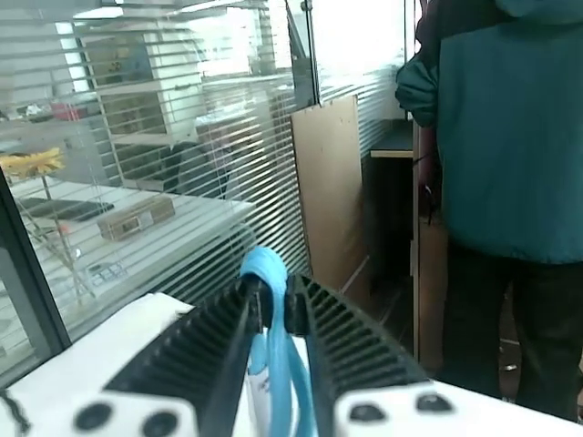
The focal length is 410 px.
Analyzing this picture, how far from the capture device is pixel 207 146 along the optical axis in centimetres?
89.6

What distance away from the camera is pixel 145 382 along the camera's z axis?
0.087 m

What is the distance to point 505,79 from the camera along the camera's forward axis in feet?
2.434

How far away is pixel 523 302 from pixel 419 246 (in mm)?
291

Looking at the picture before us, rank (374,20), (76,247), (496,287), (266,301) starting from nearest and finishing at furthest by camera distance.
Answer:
(266,301) → (76,247) → (496,287) → (374,20)

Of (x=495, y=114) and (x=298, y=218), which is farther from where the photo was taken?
(x=298, y=218)

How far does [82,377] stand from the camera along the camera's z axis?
586 mm

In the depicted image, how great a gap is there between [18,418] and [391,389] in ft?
2.031

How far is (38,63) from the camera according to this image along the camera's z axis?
0.598m

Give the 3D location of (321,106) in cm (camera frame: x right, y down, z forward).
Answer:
(9.7, -30.4, 118.2)

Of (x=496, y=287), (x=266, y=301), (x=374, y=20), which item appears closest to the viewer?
(x=266, y=301)

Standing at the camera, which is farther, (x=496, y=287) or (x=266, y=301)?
(x=496, y=287)

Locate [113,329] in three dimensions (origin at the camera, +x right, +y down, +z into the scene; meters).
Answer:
(-0.284, 0.190, 0.675)

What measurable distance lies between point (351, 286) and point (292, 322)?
1.331 metres

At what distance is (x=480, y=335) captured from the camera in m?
1.032

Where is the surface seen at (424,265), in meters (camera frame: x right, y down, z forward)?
(0.385, 0.147, 1.153)

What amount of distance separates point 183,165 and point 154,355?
789 millimetres

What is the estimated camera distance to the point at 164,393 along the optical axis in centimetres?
8.4

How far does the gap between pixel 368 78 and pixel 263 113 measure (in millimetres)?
596

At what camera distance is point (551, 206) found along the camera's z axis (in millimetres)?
761

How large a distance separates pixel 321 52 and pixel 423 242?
61.6 cm

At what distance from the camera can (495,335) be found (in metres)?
1.043

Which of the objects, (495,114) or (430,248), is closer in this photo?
(495,114)
